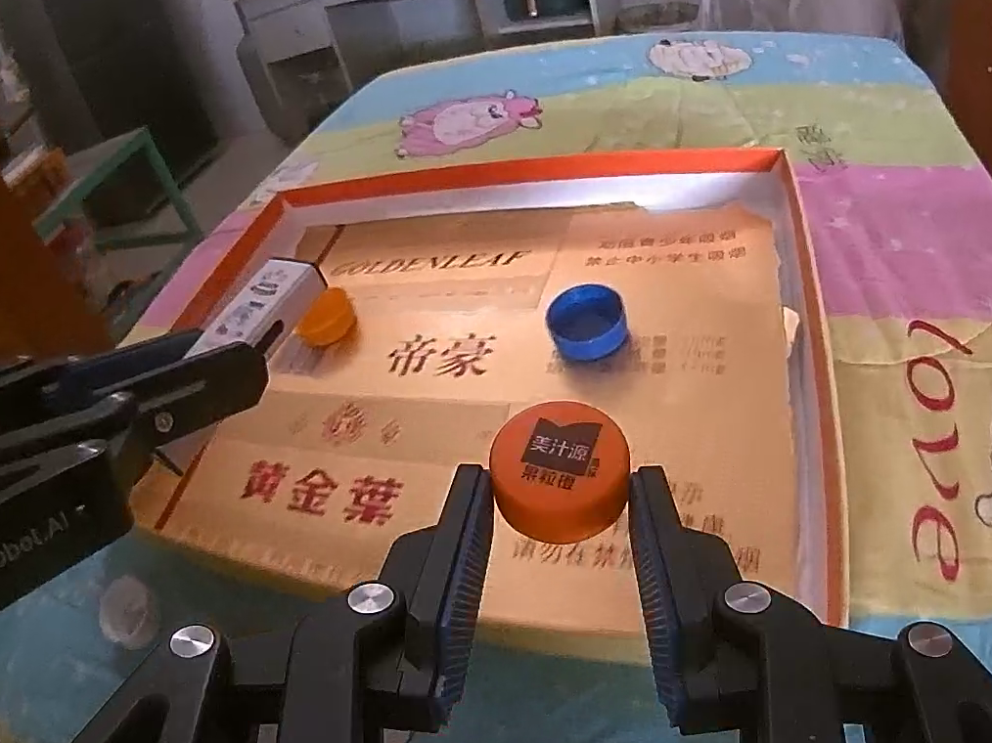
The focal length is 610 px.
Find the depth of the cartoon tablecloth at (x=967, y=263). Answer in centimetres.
24.2 centimetres.
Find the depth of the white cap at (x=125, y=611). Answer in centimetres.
17.4 centimetres.
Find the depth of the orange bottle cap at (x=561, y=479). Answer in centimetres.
11.8 centimetres.
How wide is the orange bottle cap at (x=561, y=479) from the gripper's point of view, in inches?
1.1 inches.
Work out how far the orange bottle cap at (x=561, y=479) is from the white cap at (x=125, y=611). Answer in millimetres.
202 millimetres.
